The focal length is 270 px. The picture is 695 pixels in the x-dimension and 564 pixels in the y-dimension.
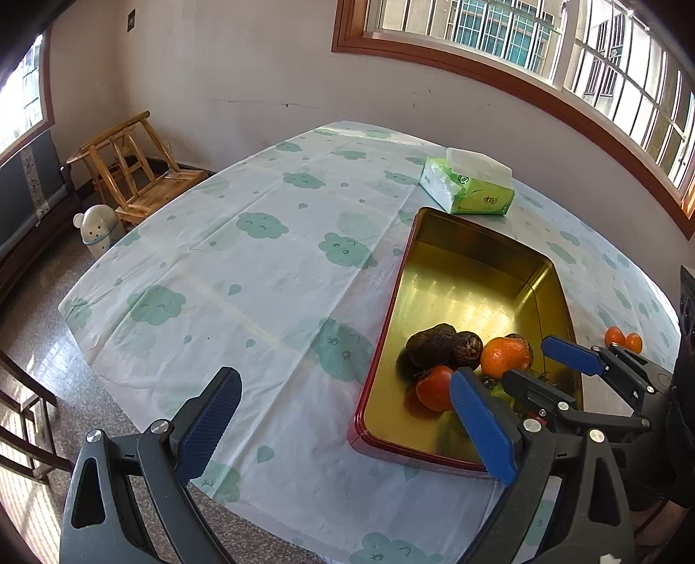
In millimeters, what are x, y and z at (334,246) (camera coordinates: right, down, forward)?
(-13, -52, 284)

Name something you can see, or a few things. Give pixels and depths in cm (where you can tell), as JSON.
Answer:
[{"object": "white bin", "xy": [97, 230]}, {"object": "wooden stool", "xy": [135, 168], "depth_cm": 82.7}, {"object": "tin", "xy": [416, 226]}]

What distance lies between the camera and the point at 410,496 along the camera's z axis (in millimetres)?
139

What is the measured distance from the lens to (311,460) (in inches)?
5.96

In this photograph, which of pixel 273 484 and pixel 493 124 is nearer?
pixel 273 484

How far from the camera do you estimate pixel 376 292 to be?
0.25 m

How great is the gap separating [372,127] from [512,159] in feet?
1.54

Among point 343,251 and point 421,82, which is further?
point 421,82

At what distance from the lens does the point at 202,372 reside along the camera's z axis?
0.590 ft

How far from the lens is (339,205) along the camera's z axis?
336 millimetres

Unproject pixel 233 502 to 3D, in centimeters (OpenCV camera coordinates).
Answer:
(-7.4, 13.6, 12.4)

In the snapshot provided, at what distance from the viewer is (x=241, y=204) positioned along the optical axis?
32.0 cm

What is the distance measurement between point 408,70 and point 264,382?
943 millimetres

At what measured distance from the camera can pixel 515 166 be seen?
66.7 centimetres

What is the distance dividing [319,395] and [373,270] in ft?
0.45

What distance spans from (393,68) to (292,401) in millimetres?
962

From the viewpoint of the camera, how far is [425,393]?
0.552 feet

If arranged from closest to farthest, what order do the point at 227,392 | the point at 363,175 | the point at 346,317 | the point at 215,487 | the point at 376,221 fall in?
the point at 227,392
the point at 215,487
the point at 346,317
the point at 376,221
the point at 363,175
